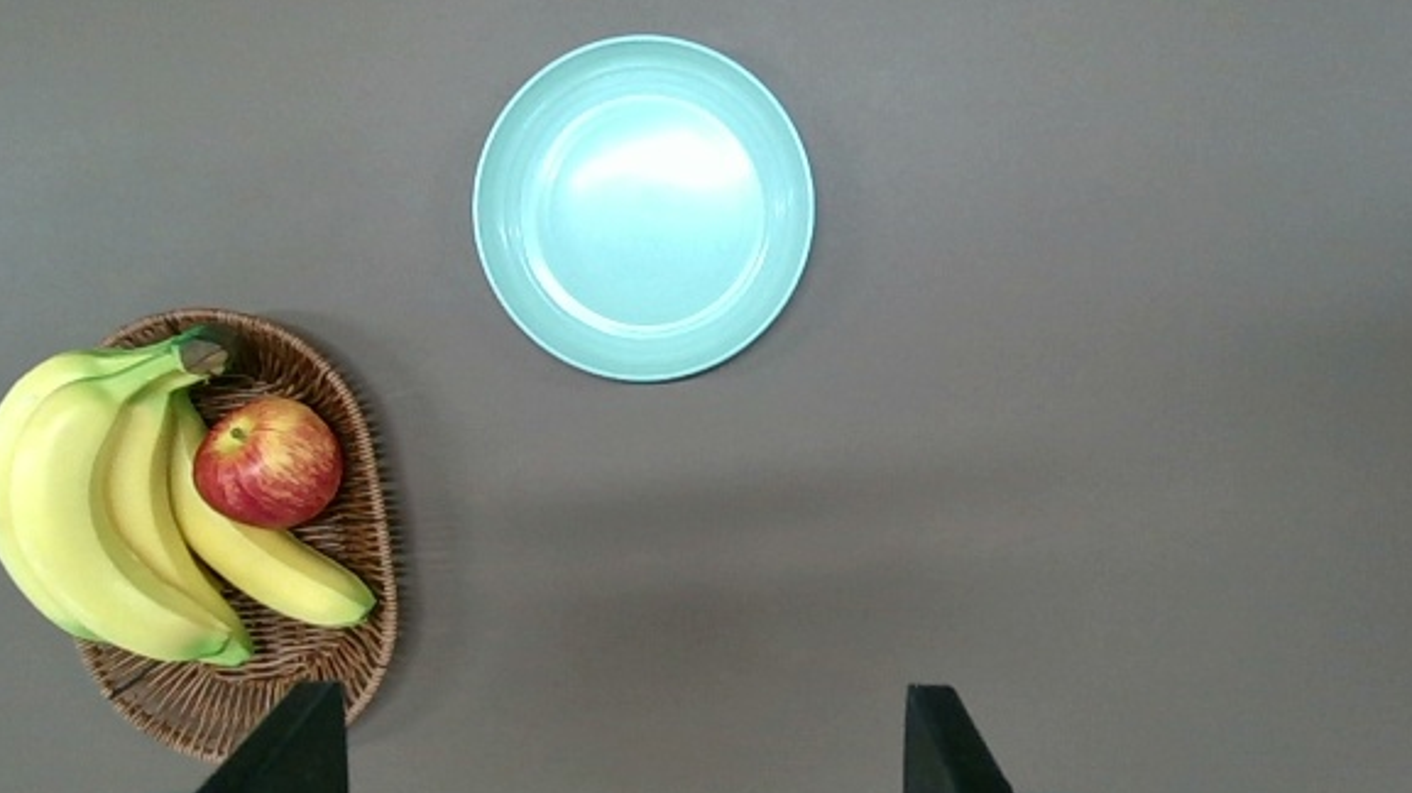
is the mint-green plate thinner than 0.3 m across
Yes.
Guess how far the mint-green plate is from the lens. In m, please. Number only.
0.563
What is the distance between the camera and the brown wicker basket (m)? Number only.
0.587
